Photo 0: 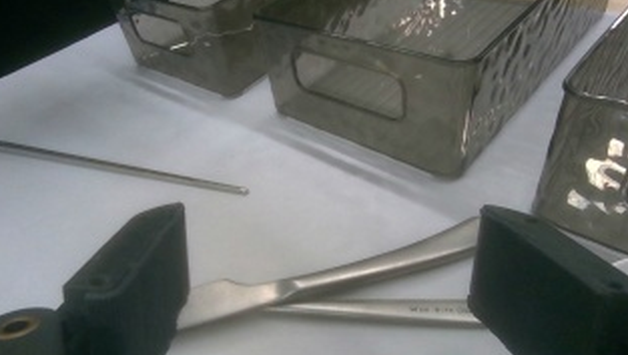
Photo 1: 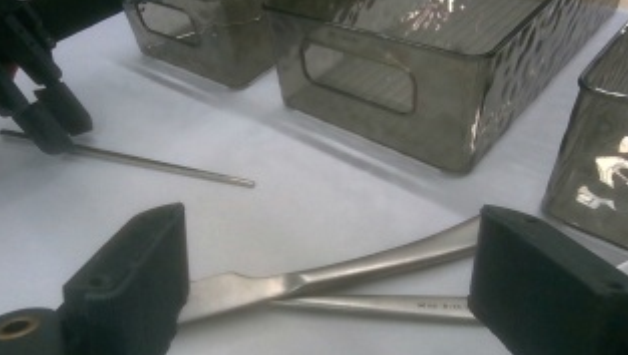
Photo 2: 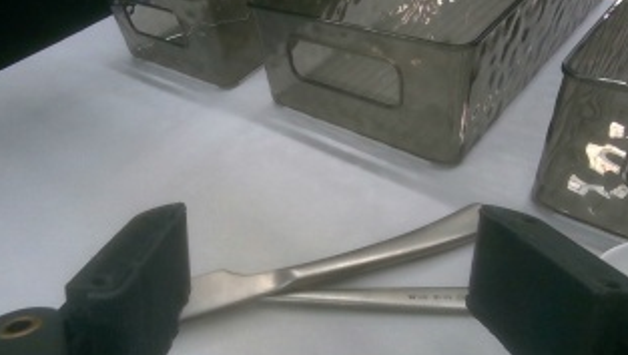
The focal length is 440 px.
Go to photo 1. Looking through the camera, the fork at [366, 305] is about twenty centimetres away.
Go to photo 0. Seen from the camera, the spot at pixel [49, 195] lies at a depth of thirty centimetres.
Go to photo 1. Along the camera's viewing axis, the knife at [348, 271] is twenty-one centimetres out.
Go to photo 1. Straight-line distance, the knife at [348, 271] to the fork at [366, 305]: two centimetres.
